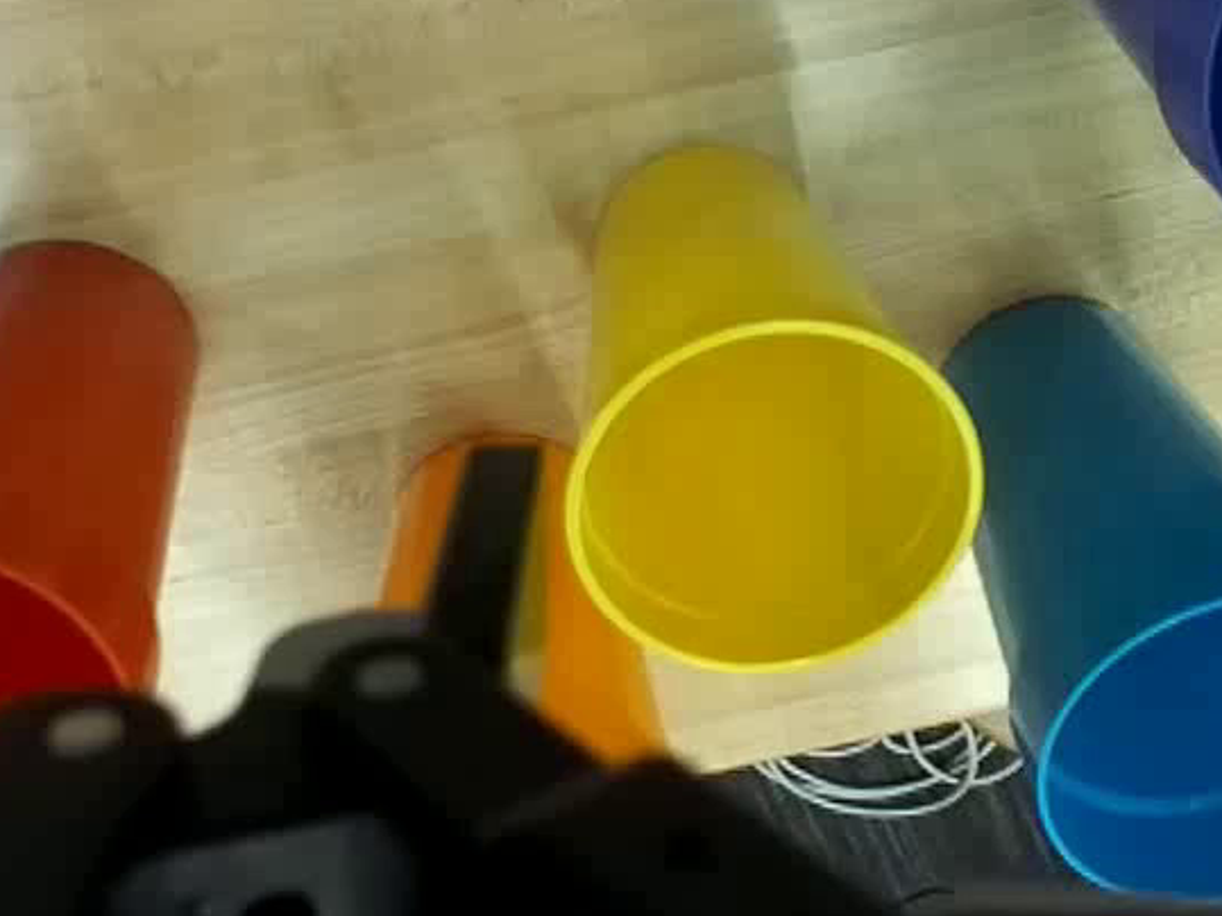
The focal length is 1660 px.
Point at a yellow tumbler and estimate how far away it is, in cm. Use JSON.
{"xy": [776, 479], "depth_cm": 40.1}
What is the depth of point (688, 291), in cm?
34.9
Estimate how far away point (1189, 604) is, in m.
0.34
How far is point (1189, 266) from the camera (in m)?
0.47
